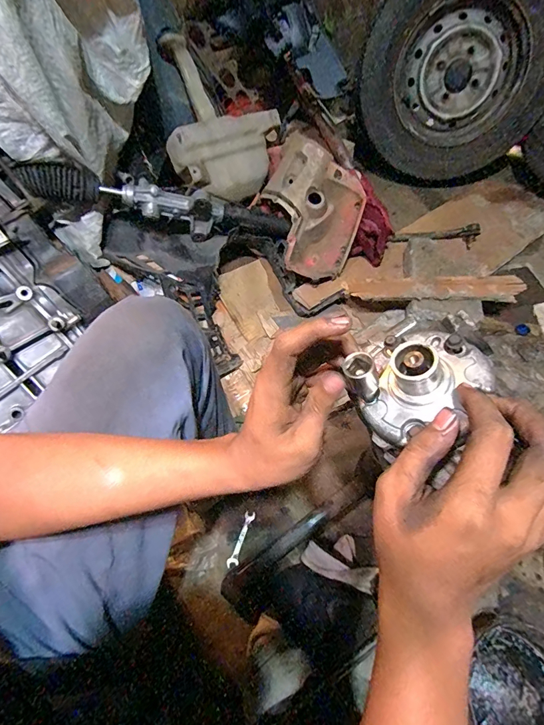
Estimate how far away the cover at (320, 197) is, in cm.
99.4
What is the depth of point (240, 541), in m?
0.74
